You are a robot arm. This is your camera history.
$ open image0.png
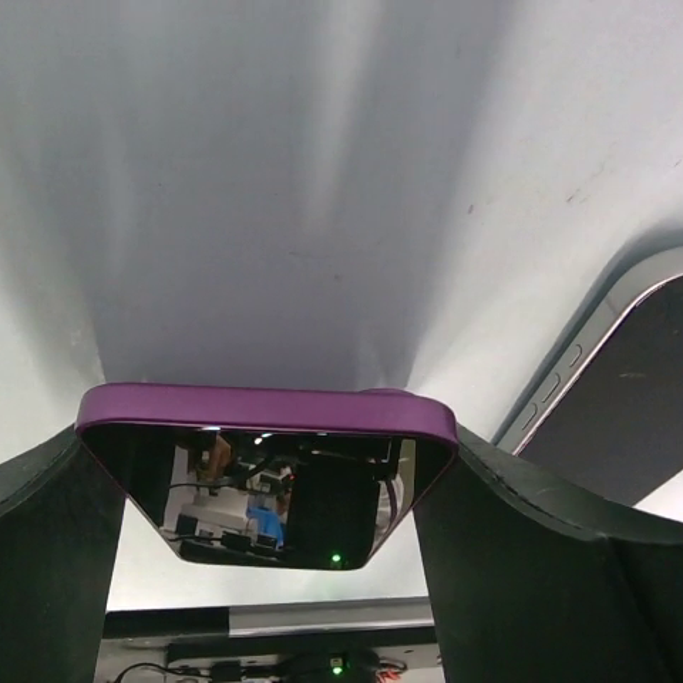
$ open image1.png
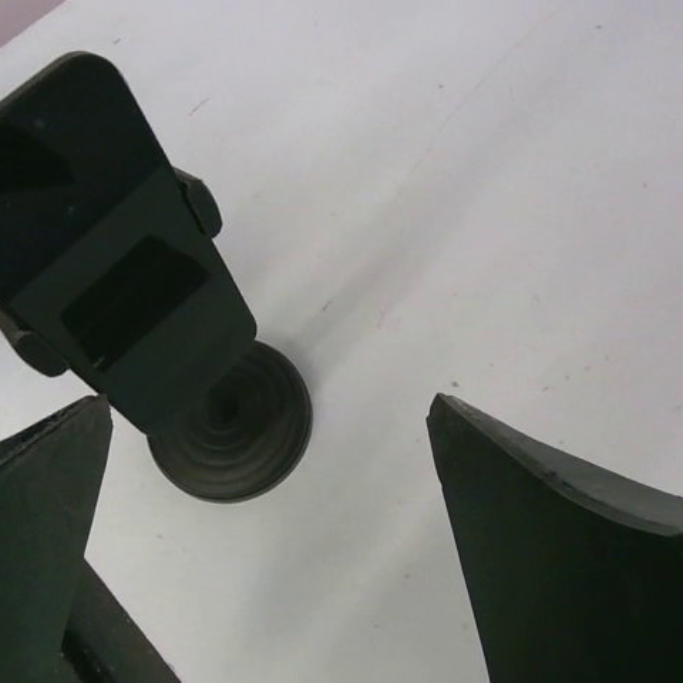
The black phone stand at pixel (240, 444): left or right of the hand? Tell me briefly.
Looks like left.
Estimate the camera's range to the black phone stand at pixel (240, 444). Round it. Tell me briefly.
That's 37 cm.
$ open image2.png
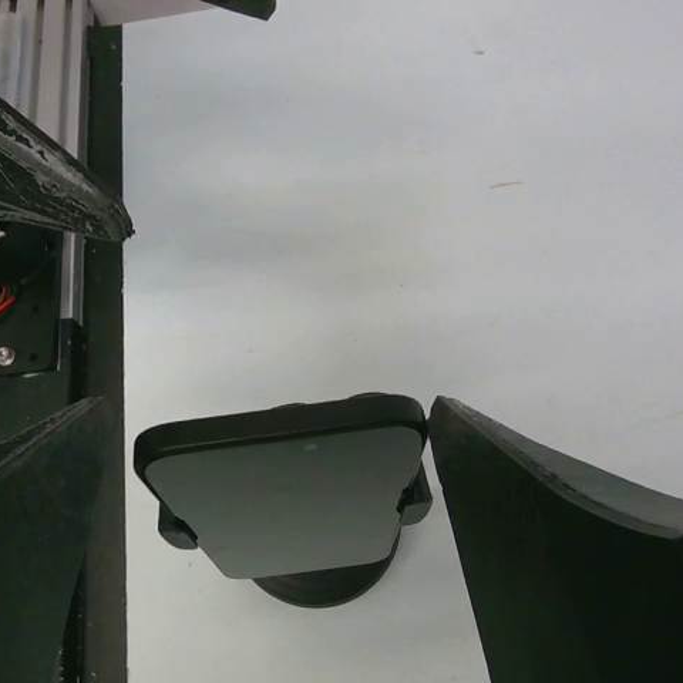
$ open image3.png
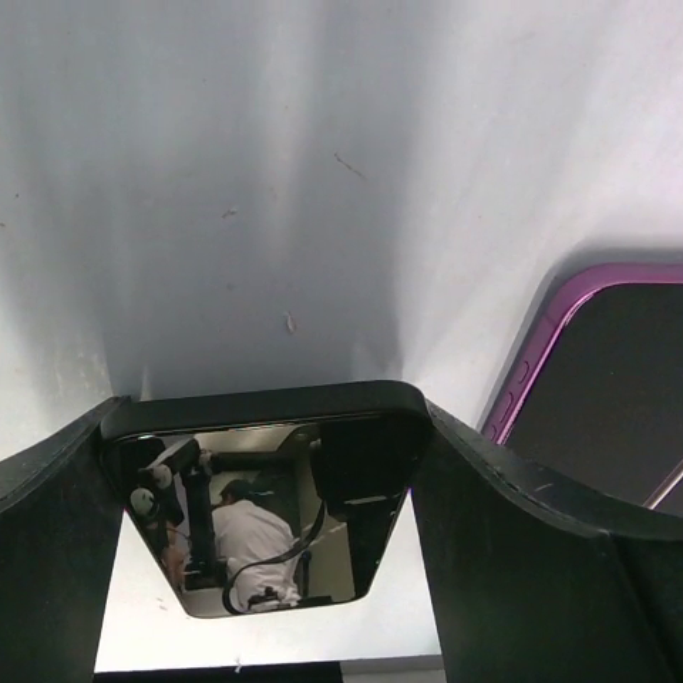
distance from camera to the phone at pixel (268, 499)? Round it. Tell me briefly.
Close to 15 cm.
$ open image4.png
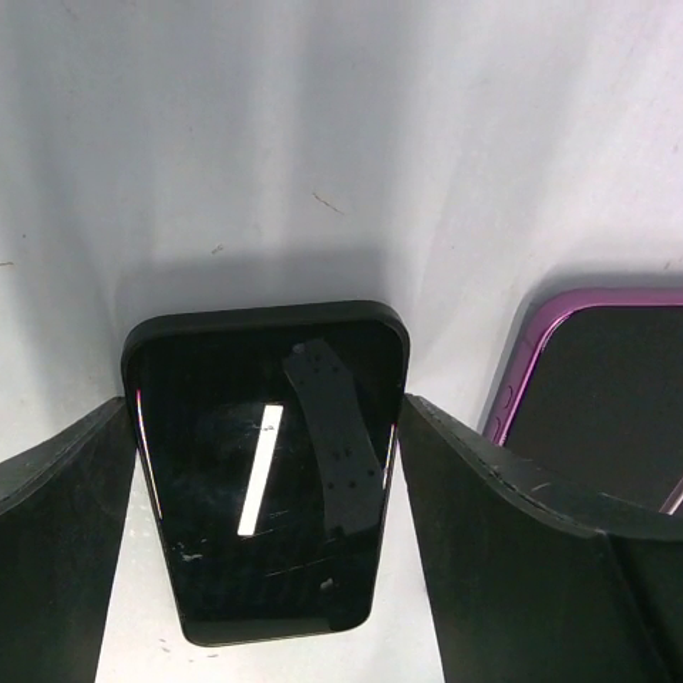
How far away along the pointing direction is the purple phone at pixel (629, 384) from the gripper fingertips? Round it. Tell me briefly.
I'd say 1 cm.
